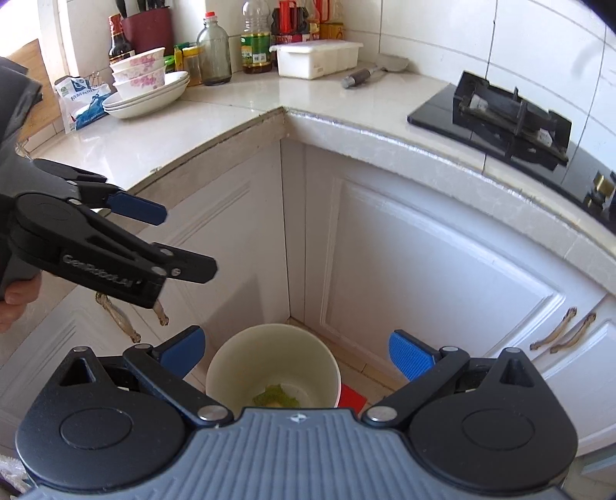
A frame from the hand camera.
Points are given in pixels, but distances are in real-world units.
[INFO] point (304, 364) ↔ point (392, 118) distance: 52.3 centimetres
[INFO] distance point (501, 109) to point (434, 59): 36.6 centimetres
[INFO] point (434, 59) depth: 58.9 centimetres
